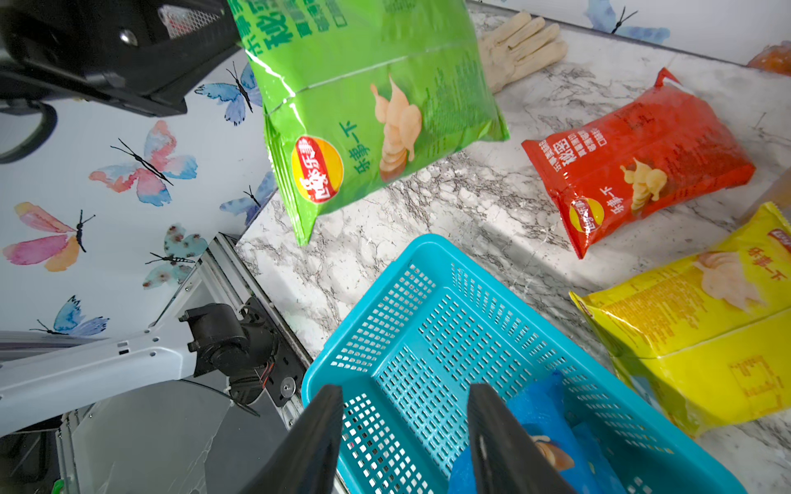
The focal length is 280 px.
**Question:** If the red bag at 657,153 were shoved to the left across the picture, would it head toward the edge or the middle?
**Answer:** the middle

**Question:** Would tapping the red bag at 657,153 from the right move it closer to the middle of the image?
**Answer:** yes

